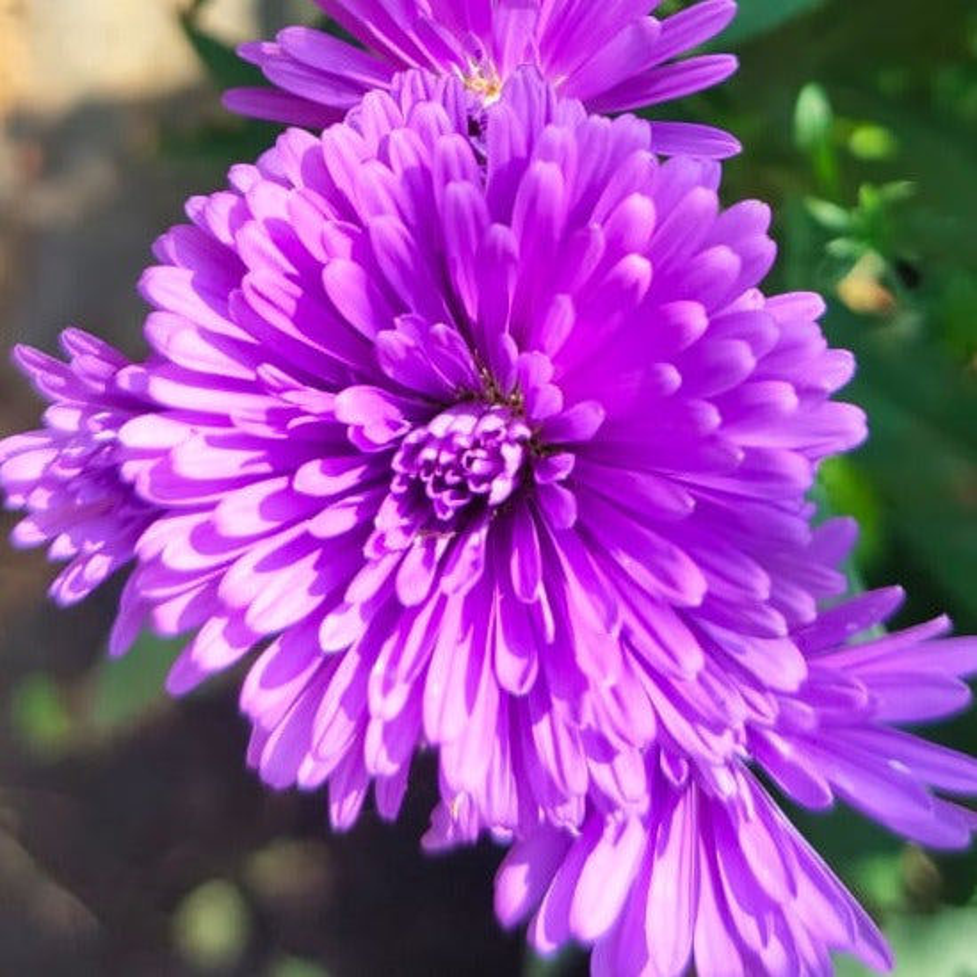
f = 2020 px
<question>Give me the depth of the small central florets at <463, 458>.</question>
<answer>11.1 centimeters</answer>
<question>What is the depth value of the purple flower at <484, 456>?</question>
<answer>11.1 centimeters</answer>
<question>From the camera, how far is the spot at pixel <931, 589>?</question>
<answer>16.6 centimeters</answer>
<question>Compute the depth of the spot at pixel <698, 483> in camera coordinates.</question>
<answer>10.6 centimeters</answer>
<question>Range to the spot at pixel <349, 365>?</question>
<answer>11.2 centimeters</answer>
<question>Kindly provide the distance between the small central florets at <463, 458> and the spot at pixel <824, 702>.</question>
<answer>2.4 centimeters</answer>
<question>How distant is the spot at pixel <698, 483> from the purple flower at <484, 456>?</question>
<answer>1.2 centimeters</answer>
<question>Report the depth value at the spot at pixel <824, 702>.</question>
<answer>11.1 centimeters</answer>
